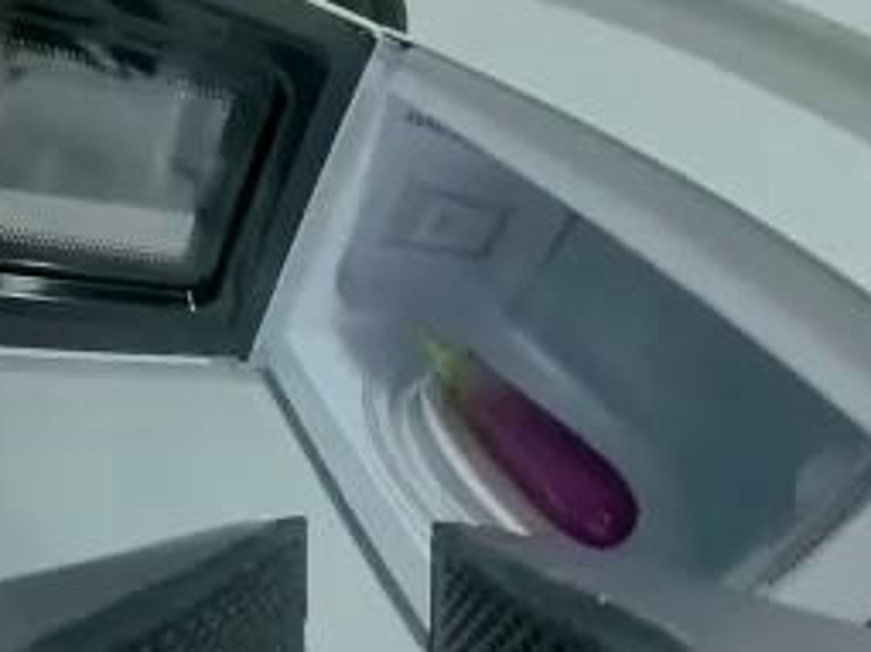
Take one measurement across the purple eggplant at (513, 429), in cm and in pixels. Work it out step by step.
Actual size ~ 17.6 cm
Opposite edges: (427, 343), (623, 539)
Size in pixels = sqrt((623 - 427)**2 + (539 - 343)**2) = 277 px
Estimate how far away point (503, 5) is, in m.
1.513
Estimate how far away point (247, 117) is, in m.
0.278
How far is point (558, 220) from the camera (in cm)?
46.5
